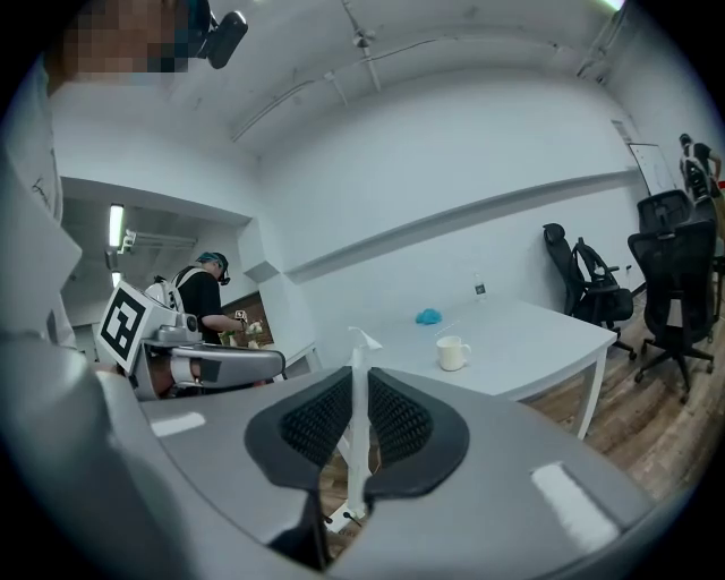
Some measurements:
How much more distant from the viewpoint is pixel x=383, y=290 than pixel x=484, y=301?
0.50m

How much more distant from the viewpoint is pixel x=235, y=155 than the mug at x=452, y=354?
0.96m

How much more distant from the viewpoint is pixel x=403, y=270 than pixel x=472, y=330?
0.76m

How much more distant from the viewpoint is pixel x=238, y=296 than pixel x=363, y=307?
0.45m

